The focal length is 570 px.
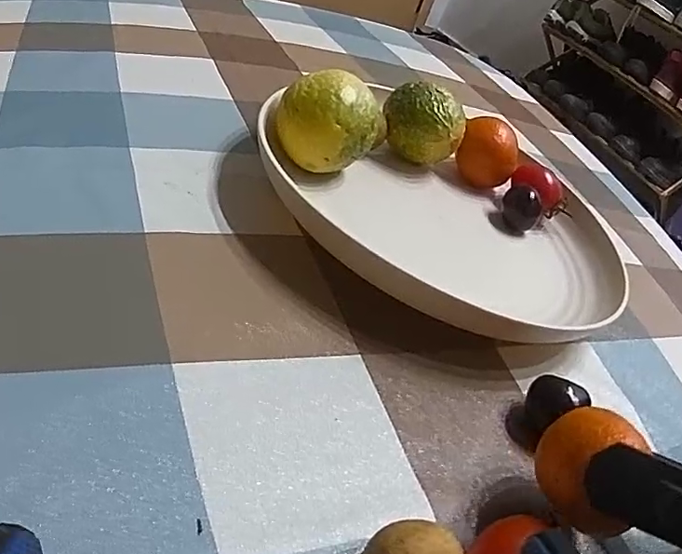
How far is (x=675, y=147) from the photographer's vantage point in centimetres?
146.6

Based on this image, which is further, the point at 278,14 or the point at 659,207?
the point at 659,207

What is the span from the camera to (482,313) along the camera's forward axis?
19.6 cm

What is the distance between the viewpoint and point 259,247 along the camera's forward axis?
0.225m

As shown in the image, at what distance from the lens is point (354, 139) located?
0.255m

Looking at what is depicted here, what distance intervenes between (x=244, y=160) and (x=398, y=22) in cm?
255.8

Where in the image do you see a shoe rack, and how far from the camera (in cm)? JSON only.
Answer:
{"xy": [667, 49], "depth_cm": 144.5}

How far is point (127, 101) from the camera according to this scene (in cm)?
28.4

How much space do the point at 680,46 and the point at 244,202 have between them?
65.82 inches

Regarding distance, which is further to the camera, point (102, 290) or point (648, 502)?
point (102, 290)

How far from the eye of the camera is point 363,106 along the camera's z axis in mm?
255

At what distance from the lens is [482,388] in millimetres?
209

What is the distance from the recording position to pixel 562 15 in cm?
161.4

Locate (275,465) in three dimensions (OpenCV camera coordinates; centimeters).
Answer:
(-1.8, 5.3, 15.4)

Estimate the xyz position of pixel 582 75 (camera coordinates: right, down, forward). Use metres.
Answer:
(0.813, -0.690, 1.717)

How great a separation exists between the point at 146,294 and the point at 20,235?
0.055m

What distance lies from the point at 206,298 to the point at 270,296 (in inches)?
0.94

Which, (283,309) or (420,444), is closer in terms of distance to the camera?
(420,444)
